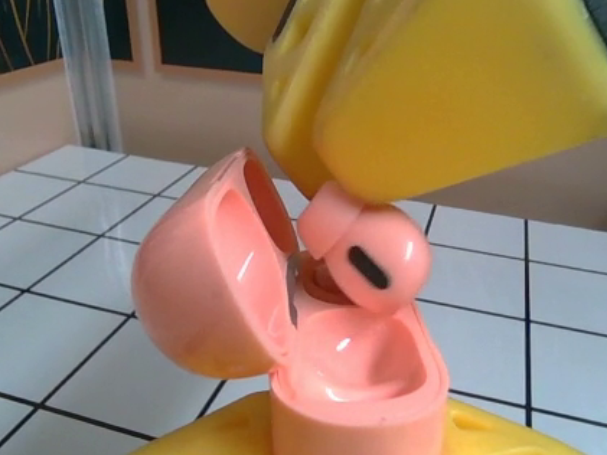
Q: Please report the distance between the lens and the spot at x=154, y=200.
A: 63.6 centimetres or so.
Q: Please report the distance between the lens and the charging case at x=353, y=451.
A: 5.9 centimetres or so.
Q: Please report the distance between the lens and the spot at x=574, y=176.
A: 63.9 centimetres or so.
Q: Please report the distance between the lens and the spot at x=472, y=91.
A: 7.0 centimetres or so.
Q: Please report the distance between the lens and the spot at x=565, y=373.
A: 39.8 centimetres or so.
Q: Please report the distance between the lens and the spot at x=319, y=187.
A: 9.3 centimetres or so.
